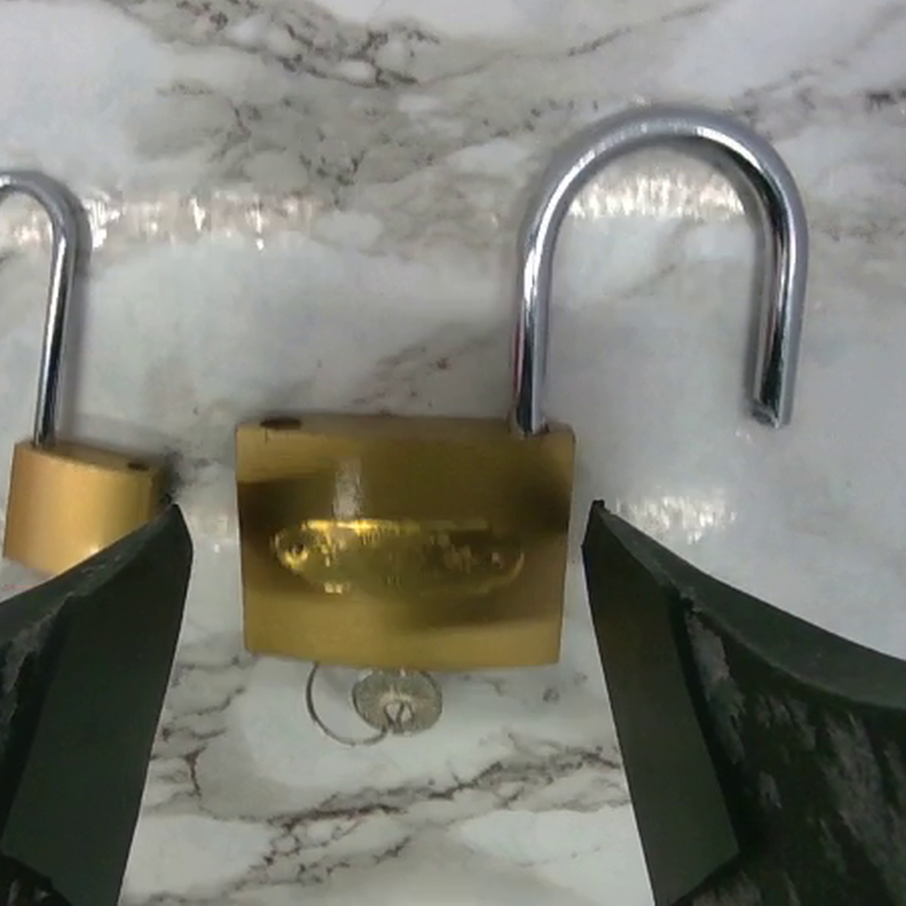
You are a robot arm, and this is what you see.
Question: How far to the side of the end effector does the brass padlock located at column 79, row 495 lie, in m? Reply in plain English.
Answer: Seen from the wrist camera, the brass padlock located at column 79, row 495 is offset from the fingertips by 0.063 metres left.

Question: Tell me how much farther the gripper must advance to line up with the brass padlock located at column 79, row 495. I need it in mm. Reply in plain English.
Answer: The remaining forward travel before the fingers are even with the brass padlock located at column 79, row 495 is 12 millimetres.

